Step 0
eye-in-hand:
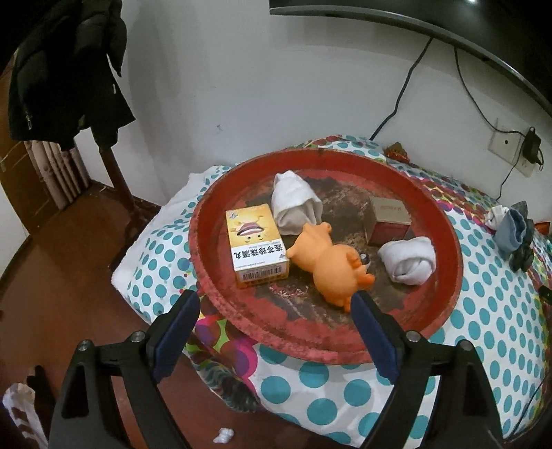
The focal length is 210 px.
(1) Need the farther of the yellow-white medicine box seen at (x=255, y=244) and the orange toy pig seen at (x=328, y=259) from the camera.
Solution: the yellow-white medicine box
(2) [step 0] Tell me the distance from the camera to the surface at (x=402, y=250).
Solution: 0.180 m
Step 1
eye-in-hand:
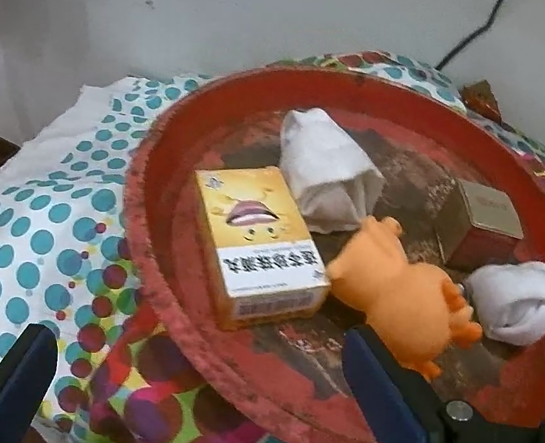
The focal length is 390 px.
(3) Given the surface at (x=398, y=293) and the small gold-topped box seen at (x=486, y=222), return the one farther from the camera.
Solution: the small gold-topped box seen at (x=486, y=222)
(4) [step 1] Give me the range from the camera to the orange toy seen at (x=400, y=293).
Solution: 0.173 m
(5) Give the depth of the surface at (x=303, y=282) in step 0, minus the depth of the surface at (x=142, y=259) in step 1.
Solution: 0.044 m
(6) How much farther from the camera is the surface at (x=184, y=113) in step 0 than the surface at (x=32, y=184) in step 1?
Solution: 0.218 m
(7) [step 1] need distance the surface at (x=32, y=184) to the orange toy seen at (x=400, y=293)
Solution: 0.400 m
